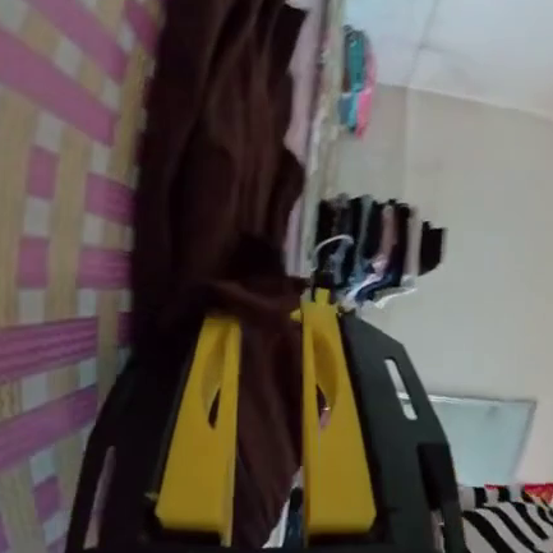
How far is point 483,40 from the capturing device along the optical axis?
1.669 metres

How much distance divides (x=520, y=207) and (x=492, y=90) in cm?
88.4

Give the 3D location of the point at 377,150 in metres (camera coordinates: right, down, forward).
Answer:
(0.703, -0.896, 2.404)

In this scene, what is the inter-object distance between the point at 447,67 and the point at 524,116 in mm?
807

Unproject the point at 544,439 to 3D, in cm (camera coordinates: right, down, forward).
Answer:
(228.0, 134.3, 233.1)

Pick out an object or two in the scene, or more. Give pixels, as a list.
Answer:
- long sleeve [216, 127]

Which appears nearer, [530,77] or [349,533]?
[349,533]

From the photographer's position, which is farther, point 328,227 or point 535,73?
point 535,73

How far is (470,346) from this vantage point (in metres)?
2.393

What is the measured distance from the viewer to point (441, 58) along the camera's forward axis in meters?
1.950

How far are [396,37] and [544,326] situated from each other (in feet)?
7.613

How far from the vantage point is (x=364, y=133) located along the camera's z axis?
2409mm

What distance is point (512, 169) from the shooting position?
228.3 centimetres

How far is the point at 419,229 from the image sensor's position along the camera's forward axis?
116.0 cm

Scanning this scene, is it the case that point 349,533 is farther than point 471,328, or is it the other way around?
point 471,328

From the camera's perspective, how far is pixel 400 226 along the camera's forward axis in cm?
116.0

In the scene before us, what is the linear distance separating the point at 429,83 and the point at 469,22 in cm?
70.5

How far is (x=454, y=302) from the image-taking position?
240.3cm
